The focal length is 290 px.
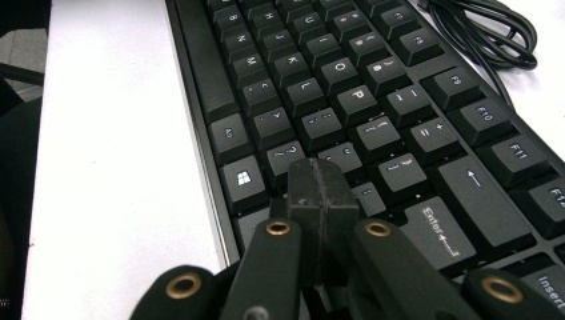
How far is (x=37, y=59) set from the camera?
4.061ft

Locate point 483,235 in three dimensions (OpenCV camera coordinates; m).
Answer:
(0.066, 0.025, 0.094)

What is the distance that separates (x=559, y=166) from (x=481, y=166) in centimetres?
2.4

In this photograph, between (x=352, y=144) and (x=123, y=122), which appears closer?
(x=352, y=144)

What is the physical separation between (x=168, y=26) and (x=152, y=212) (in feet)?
0.44

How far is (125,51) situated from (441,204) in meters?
0.21

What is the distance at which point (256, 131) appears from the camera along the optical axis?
0.425 feet

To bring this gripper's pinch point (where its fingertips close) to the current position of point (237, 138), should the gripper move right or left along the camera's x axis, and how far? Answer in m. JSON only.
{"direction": "left", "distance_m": 0.028}

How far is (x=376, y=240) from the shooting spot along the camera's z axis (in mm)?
62

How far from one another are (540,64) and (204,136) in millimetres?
173

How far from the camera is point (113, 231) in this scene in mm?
134

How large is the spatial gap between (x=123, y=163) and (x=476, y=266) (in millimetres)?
161

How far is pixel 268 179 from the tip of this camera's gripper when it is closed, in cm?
1.8

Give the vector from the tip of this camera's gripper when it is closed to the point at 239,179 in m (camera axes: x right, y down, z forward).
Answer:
(-0.026, 0.001, 0.007)

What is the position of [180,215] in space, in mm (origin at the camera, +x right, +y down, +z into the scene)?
(-46, 25, 132)

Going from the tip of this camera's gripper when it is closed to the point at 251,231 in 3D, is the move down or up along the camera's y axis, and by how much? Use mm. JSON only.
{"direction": "down", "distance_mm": 20}

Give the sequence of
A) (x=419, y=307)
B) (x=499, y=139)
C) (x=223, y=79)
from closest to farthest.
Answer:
1. (x=419, y=307)
2. (x=499, y=139)
3. (x=223, y=79)

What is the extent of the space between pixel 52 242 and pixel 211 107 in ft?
0.32

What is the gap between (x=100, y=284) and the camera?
0.12 m

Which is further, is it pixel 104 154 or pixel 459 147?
pixel 104 154

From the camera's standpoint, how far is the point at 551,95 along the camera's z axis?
13.8cm

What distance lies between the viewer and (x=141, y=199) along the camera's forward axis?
5.49 inches

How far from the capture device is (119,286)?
0.12 metres

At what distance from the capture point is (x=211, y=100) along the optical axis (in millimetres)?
142

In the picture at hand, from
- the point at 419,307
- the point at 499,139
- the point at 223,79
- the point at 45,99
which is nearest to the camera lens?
the point at 419,307

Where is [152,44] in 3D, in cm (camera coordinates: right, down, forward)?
(-8.7, -7.7, 19.3)

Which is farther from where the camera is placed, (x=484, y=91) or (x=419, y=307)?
(x=484, y=91)
